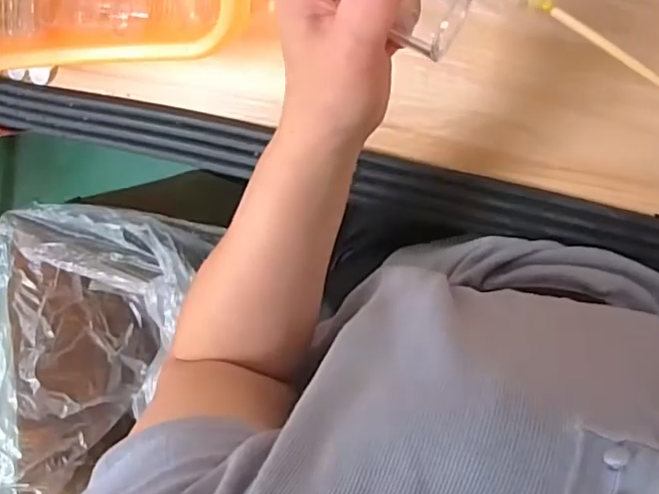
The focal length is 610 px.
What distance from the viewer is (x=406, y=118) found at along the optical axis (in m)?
0.462

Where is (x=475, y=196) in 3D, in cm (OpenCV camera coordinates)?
(10.8, -3.7, 44.3)

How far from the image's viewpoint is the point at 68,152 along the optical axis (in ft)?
4.398

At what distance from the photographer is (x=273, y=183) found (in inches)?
12.22

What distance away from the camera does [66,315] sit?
80.1 cm

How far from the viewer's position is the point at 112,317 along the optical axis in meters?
0.858

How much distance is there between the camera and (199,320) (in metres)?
0.371

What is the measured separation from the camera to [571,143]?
42.8 centimetres

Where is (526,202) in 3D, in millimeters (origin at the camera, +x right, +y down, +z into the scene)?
(146, -33, 436)

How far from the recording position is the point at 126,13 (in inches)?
19.18

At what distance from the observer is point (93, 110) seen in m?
0.518
